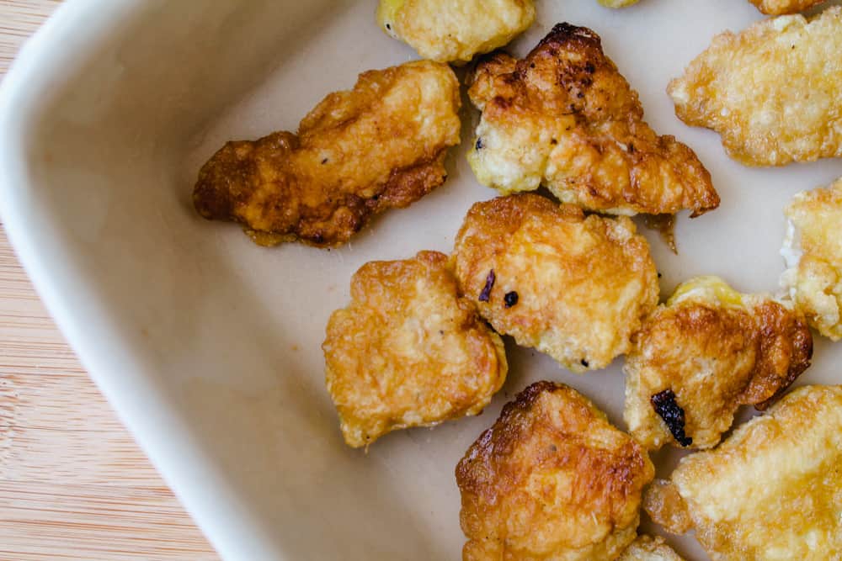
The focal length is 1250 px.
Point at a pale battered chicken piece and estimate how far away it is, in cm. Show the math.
Position in the image: (339, 159)
Edge pixels: (205, 217), (458, 103)
Size in the image = sqrt((458 - 205)**2 + (217 - 103)**2) = 277 px
Physical size ~ 6.3 cm
Depth = focal length * physical size / size in the image = 1250 * 6.3 / 277 = 28.4 cm
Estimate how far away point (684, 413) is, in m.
0.280
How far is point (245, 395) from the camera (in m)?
0.275
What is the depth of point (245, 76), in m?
0.289
